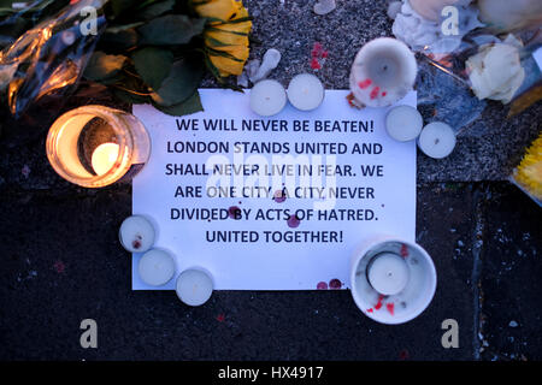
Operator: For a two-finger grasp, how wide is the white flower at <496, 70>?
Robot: 0.059 meters
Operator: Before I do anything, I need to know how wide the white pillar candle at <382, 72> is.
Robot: 0.075 meters
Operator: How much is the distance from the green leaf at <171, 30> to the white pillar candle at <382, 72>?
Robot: 0.211 meters
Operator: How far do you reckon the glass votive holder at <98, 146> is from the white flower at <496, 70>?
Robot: 0.417 meters
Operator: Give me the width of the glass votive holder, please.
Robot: 0.105 meters
